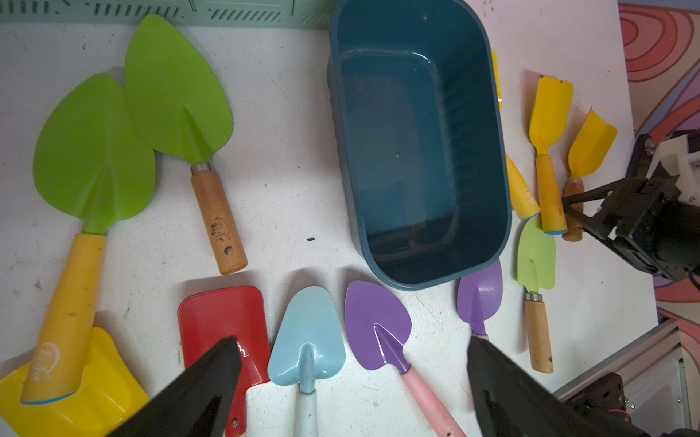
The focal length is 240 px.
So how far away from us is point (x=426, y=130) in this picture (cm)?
about 28.8 cm
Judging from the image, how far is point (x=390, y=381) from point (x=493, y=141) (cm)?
about 26.5 cm
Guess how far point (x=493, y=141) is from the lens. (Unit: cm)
about 24.7 cm
